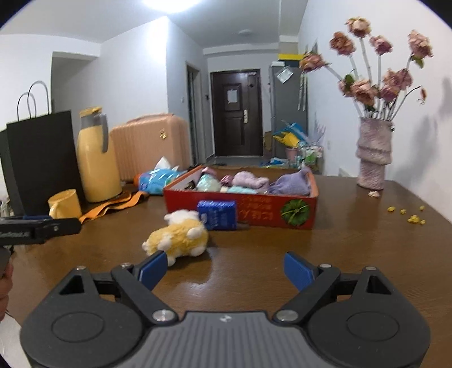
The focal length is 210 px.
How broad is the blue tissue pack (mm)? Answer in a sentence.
It measures about 72mm.
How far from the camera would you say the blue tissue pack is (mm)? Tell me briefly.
Depth: 401mm.
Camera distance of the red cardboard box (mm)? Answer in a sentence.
I'd say 410mm.
